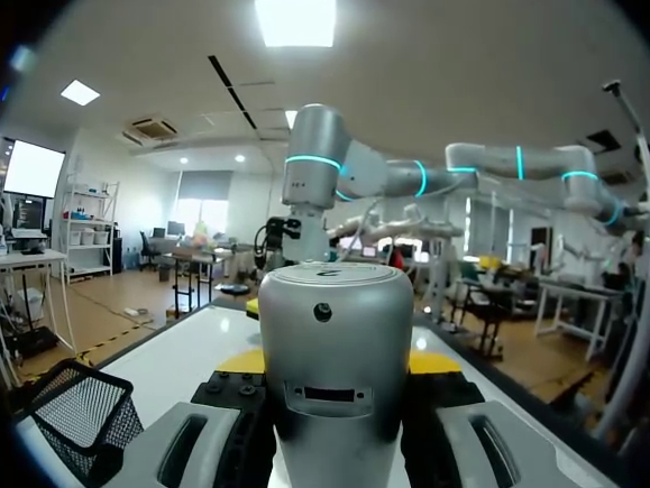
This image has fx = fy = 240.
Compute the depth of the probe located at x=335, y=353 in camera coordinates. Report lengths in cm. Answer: 6.3
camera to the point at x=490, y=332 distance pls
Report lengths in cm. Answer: 219.2
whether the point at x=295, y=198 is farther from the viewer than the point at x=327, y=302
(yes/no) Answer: yes
